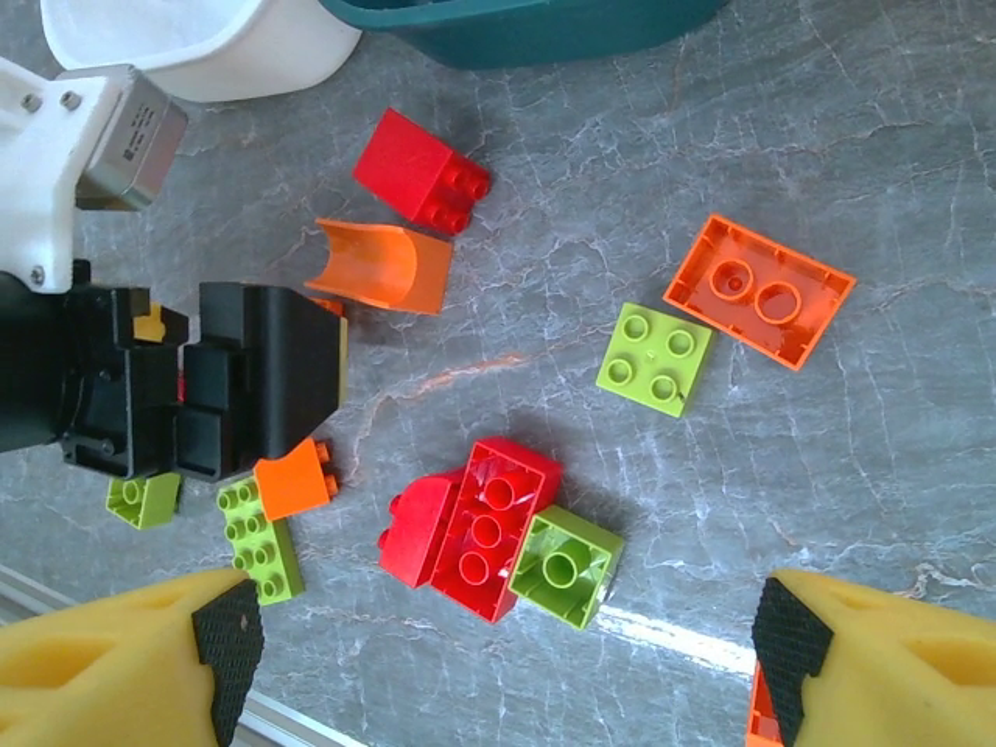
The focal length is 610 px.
If the photo were flipped upside down, which of the red lego at [433, 185] or the long translucent green lego brick at [260, 543] would end up nearer the top edge?
The long translucent green lego brick.
From the camera's view, which way, right or left, would the gripper need to slide to meet the long translucent green lego brick at [260, 543]?
Left.
Starting from the middle of the photo, should the arm slide right or left to touch the long translucent green lego brick at [260, 543]?
Left.
